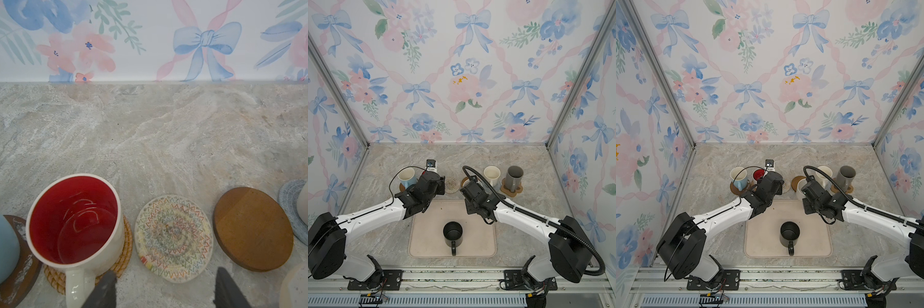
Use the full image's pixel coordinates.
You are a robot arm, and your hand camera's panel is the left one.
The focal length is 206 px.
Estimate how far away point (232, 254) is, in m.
0.260
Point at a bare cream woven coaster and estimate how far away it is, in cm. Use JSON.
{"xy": [173, 238], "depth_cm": 26.9}
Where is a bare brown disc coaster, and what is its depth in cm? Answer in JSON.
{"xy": [253, 228], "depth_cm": 28.1}
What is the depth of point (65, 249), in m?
0.245
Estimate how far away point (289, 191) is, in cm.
32.6
